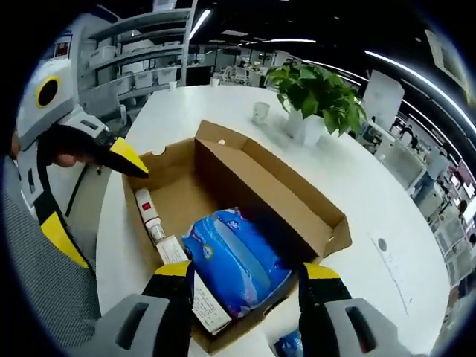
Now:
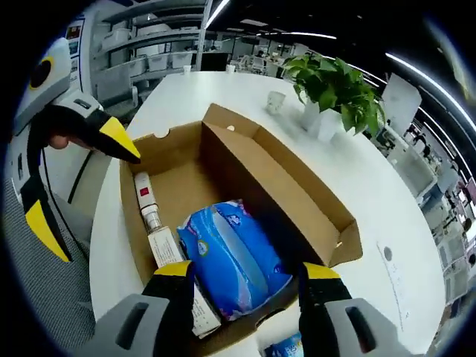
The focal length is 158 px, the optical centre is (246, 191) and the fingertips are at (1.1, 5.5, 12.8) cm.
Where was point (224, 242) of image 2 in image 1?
[226, 245]
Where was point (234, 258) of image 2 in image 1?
[238, 258]
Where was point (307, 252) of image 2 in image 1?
[302, 247]
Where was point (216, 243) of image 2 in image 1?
[220, 246]
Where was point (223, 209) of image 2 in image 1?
[222, 216]
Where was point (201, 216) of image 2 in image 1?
[204, 223]
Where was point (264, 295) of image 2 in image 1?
[267, 290]
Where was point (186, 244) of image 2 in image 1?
[191, 250]
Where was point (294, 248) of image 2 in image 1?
[291, 246]
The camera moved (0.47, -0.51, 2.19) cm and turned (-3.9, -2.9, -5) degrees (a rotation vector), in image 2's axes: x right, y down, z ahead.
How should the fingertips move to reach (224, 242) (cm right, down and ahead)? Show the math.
In image 1: (226, 245)
Lens distortion: small
Without the rotation = (226, 245) rotated by (3.9, 2.9, 5) degrees = (230, 231)
Disparity in y = 231 - 242 = -11 px
Pixels from centre = 231 - 191 = 40 px
Depth = (focal length * move down - pixels from centre * move ahead) / disparity = (158 * (-0.51) - 40 * 2.19) / (-11) = (-80.58 - 87.6) / (-11) = -168.18 / (-11) = 15.3 cm
Right of the camera ~ -2.2 cm
Down from the camera ~ 5.2 cm
Offset = (right, down, depth) - fingertips = (-2.2, 5.2, 15.3) - (1.1, 5.5, 12.8) = (-3.3, -0.3, 2.5) cm
Would the fingertips close on that exact spot? no
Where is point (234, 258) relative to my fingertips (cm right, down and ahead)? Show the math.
In image 1: (238, 258)
Lens distortion: small
Without the rotation = (238, 258) rotated by (3.9, 2.9, 5) degrees = (241, 245)
Disparity in y = 245 - 258 = -13 px
Pixels from centre = 245 - 191 = 54 px
Depth = (focal length * move down - pixels from centre * move ahead) / disparity = (158 * (-0.51) - 54 * 2.19) / (-13) = (-80.58 - 118.26) / (-13) = -198.84 / (-13) = 15.3 cm
Right of the camera ~ -1.2 cm
Down from the camera ~ 6.9 cm
Offset = (right, down, depth) - fingertips = (-1.2, 6.9, 15.3) - (1.1, 5.5, 12.8) = (-2.3, 1.4, 2.5) cm
Would the fingertips close on that exact spot? no
